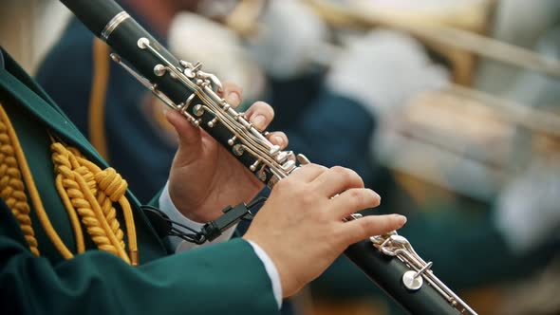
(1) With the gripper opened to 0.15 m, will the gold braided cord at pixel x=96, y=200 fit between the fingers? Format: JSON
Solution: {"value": true}
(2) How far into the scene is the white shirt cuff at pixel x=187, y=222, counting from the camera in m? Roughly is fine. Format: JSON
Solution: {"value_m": 1.3}
